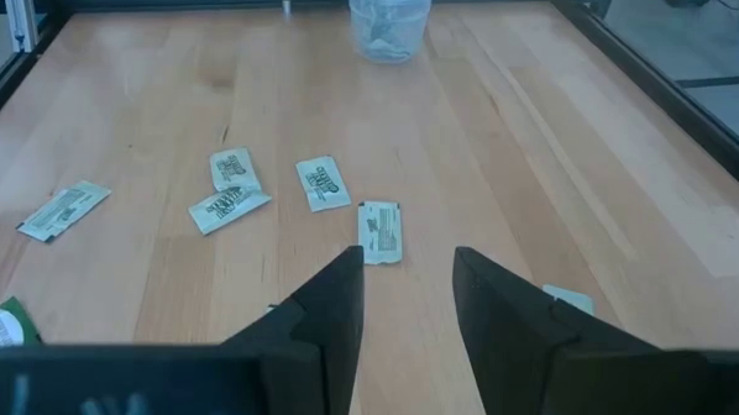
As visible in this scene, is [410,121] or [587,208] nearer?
[587,208]

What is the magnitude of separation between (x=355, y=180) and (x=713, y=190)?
0.329 m

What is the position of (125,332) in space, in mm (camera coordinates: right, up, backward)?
(-160, -82, -263)

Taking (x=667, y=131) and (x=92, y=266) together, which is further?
(x=667, y=131)

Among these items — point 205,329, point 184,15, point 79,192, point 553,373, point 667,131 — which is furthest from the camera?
point 184,15

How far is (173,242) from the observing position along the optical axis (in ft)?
1.019

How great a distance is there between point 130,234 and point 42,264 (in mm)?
60

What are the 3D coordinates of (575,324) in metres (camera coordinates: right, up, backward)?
(0.034, -0.019, -0.066)

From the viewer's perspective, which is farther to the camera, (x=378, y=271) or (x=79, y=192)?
(x=79, y=192)

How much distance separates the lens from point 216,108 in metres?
0.425

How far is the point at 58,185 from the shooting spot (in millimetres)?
346

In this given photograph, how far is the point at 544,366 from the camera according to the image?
0.063 m

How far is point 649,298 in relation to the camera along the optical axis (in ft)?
0.957

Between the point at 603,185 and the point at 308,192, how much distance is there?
0.268m

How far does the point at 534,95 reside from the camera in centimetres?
46.0

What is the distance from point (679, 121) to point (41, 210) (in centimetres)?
61.8

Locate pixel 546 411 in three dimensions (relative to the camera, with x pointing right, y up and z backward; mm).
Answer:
(28, -32, -62)

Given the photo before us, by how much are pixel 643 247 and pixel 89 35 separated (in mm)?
670

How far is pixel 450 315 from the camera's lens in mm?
278

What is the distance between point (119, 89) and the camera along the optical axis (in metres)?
0.441

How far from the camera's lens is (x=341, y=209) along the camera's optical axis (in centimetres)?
33.8

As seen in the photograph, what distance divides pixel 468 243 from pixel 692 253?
180mm

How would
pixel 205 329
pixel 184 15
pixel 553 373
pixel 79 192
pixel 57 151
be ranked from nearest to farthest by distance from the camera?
pixel 553 373, pixel 205 329, pixel 79 192, pixel 57 151, pixel 184 15
